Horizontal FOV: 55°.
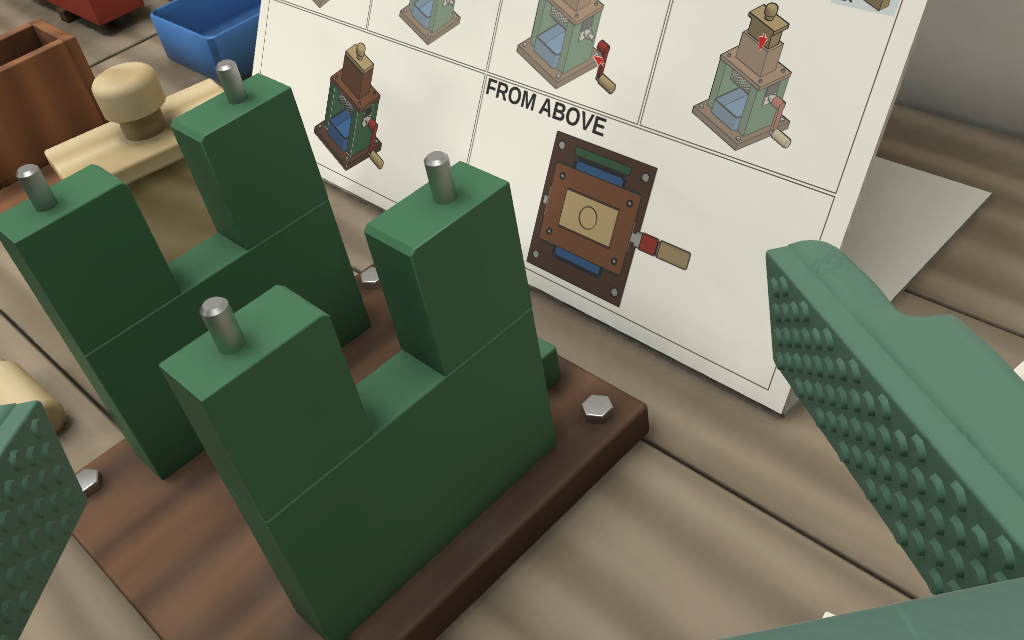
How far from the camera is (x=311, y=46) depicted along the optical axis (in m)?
0.603

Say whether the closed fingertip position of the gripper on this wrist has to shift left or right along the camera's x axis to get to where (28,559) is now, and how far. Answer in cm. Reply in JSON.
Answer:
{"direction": "left", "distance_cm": 5.2}

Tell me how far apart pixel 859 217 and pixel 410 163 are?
24.5 cm

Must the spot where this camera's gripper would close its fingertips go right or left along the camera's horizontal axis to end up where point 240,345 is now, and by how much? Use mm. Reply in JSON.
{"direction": "left", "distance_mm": 62}

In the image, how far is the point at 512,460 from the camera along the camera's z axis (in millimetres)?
385

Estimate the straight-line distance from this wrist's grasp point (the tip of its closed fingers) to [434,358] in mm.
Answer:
180

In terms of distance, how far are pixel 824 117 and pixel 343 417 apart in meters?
0.224

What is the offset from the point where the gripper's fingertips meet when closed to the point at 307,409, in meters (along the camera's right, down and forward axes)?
(-0.046, 0.018, 0.141)

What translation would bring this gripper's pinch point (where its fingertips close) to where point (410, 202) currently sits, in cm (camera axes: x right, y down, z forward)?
(-1.8, -4.7, 16.6)

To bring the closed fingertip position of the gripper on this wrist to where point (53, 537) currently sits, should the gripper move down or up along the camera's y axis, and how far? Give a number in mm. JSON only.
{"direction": "down", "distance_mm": 22}

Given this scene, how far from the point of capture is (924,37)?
1.812 feet

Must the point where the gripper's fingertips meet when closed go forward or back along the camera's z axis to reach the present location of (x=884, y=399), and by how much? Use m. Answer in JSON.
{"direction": "back", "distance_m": 0.043}

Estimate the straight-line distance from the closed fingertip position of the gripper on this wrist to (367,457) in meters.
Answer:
0.177

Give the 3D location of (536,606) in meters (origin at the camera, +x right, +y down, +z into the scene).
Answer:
(0.009, 0.109, 0.372)

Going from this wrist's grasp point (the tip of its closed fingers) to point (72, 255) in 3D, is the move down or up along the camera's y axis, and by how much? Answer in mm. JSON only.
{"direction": "up", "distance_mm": 32}

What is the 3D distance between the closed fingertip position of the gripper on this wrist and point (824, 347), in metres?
0.061

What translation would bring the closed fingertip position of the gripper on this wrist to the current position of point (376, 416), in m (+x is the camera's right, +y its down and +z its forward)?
(-0.030, 0.023, 0.174)

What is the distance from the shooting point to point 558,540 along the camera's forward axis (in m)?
0.392

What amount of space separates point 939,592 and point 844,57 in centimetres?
31.6

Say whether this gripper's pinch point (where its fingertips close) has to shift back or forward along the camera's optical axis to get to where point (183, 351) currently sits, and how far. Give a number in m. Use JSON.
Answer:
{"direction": "forward", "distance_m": 0.128}
